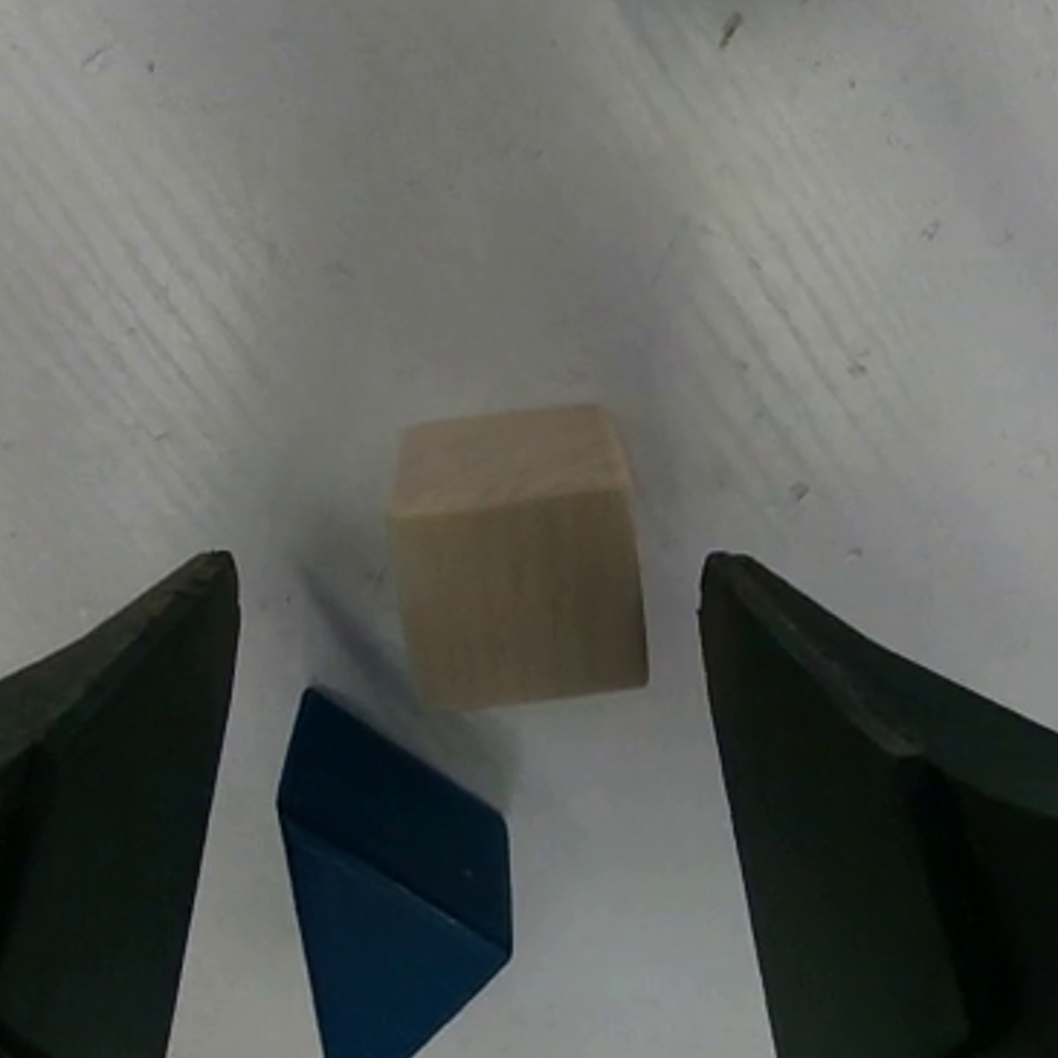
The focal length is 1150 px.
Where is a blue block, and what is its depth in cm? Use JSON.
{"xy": [395, 853], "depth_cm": 15.7}
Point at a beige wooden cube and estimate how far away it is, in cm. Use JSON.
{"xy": [511, 505], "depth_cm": 12.9}
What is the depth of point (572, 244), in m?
0.147
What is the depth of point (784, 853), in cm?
11.0
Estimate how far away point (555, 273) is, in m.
0.148
